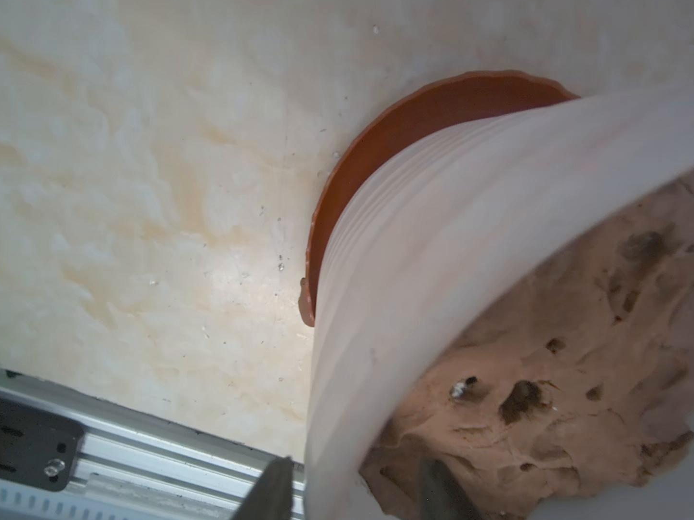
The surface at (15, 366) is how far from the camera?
About 23.6 cm
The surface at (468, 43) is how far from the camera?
About 19.1 cm
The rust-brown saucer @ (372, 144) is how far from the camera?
About 19.0 cm
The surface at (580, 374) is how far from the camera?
About 12.4 cm
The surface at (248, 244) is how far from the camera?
About 22.0 cm
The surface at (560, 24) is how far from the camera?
About 19.2 cm
